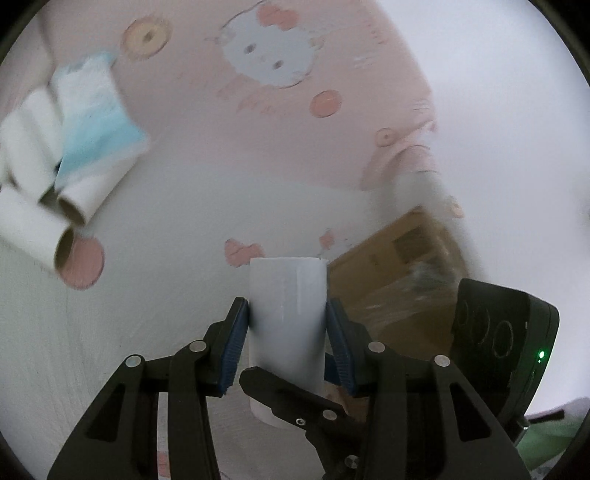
Q1. Could you estimate how far the pink cartoon-print sheet at (332, 67) is from the camera? Answer in a sentence.
A1. Its depth is about 0.323m.

Q2. ok so the point at (466, 251) and the white cardboard tube at (288, 295), which one is further away from the camera in this shot
Answer in a sentence.
A2. My answer is the point at (466, 251).

Q3. Estimate, in the real 3D scene, the distance from the point at (466, 251) to the point at (240, 143). Answer in a sentence.
A3. I get 0.505m.

Q4. Tell me whether the point at (234, 407) is closer to the camera than the point at (240, 143). (Y/N)
A4. Y

